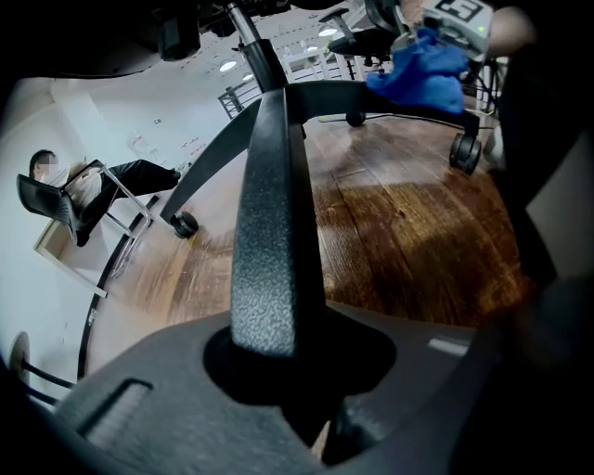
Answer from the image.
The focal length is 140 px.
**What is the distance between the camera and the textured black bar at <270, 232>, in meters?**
0.068

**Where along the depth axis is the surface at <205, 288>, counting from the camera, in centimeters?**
19.2

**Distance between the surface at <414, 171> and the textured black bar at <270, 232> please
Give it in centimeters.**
26.6

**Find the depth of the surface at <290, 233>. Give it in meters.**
0.065

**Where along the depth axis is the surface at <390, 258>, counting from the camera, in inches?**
5.1

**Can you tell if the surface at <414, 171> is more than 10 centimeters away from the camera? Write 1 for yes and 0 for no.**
1

